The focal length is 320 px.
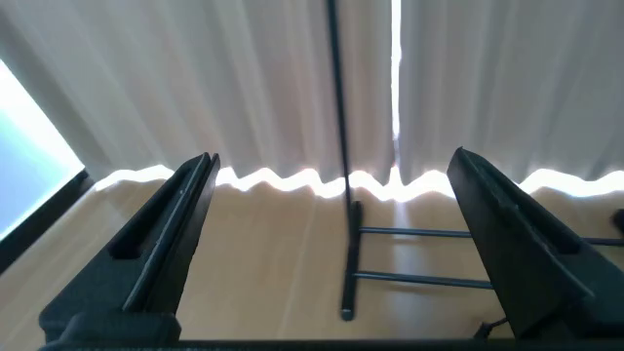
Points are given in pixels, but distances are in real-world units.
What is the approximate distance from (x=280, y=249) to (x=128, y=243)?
86.3 centimetres

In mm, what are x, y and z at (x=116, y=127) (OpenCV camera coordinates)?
(-745, -188, 1213)

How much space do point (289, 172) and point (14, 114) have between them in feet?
3.330

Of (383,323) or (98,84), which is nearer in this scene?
(383,323)

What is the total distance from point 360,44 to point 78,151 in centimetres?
121.1

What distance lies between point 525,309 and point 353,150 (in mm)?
970

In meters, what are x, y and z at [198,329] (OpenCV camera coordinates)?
(-0.292, 0.409, 0.830)

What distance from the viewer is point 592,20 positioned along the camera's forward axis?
2.251 feet

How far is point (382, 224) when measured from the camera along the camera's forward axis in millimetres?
1002

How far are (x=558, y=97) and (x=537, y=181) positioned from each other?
0.303m

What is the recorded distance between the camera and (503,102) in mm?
861

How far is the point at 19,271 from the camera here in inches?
42.66

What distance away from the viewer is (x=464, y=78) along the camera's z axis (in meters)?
0.832

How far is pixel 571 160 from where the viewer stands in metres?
0.930

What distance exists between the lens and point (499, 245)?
0.155 metres

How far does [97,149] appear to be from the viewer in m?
1.319

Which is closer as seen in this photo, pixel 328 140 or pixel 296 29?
pixel 296 29

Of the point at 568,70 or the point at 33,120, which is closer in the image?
the point at 568,70

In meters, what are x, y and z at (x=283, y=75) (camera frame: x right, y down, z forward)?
(-0.074, -0.298, 0.936)

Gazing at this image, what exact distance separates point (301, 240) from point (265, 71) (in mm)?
525

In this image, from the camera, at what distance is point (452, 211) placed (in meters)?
1.000
